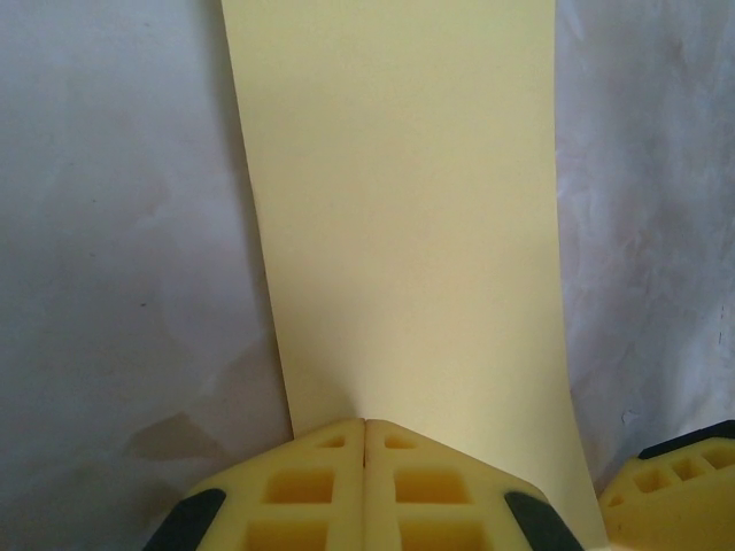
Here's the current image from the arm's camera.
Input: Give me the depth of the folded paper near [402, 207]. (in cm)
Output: Looks like 10.0 centimeters.
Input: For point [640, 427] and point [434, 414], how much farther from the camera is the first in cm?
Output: Just about 7.6 centimeters.
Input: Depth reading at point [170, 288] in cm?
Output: Point [170, 288] sits about 7.2 centimeters away.
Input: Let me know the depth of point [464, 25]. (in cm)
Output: Its depth is about 10.8 centimeters.
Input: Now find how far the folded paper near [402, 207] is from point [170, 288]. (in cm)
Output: Roughly 5.1 centimeters in a straight line.
